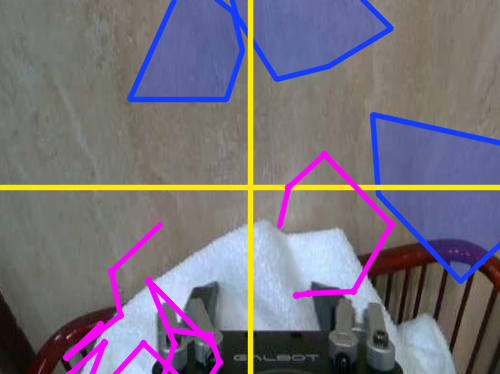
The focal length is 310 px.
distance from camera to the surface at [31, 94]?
20.1 centimetres
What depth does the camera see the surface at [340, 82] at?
22.9 centimetres
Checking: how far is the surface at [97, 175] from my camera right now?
22.9 centimetres
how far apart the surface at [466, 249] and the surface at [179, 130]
26.3 centimetres
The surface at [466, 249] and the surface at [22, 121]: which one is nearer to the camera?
The surface at [22, 121]
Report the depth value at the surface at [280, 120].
23.4 centimetres
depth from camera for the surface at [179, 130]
22.5 centimetres
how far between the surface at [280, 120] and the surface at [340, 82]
4.9 centimetres
